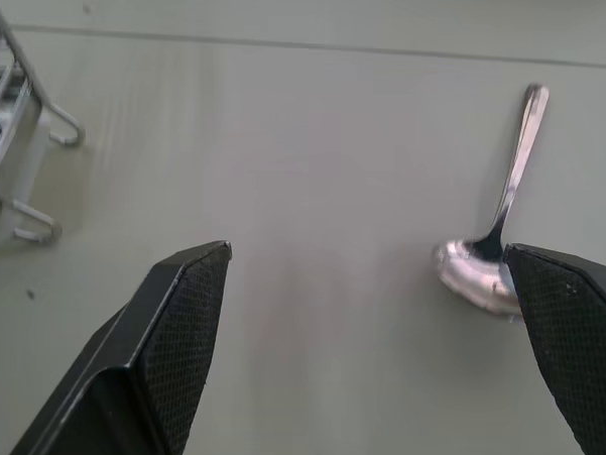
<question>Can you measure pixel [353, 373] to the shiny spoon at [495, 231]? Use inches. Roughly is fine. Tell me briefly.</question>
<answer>The distance is about 4 inches.</answer>
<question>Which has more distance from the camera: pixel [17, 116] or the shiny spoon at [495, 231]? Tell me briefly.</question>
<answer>The more distant is the shiny spoon at [495, 231].</answer>
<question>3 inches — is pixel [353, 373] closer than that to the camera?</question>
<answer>No</answer>
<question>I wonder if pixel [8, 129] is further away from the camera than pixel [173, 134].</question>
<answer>No</answer>
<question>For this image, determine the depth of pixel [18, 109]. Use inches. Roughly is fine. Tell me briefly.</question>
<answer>It's roughly 6 inches from the lens.</answer>
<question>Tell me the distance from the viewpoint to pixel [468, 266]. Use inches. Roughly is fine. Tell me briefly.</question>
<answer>Roughly 6 inches.</answer>
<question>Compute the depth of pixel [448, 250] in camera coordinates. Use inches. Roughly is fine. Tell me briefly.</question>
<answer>6 inches.</answer>
